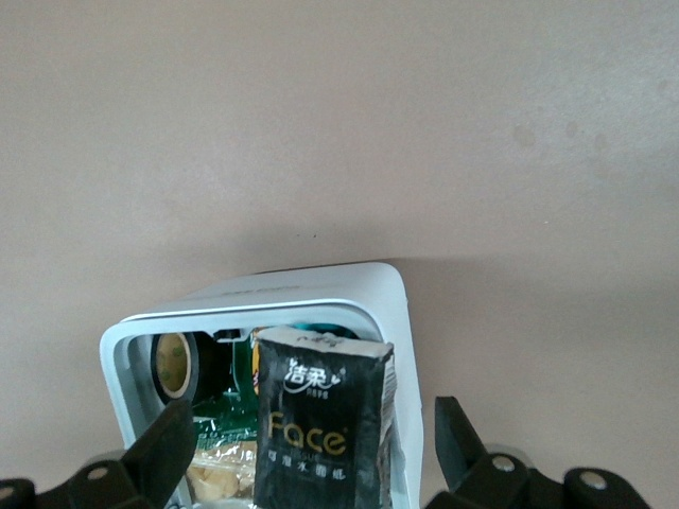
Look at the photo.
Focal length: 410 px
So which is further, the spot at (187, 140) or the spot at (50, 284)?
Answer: the spot at (50, 284)
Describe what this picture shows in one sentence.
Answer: Two black gripper fingers reach toward a white bin holding a black tissue packet, a roll of tape and some green and clear packaging, against a plain beige surface.
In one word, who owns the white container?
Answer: Unknown
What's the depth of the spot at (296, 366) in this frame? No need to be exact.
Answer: 16 centimeters
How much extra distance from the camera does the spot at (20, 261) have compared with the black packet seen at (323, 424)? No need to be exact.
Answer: 21 centimeters
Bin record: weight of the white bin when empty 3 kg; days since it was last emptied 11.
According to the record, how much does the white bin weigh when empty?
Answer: 3 kg
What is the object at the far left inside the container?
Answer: It is a dark roll of tape with a tan core.
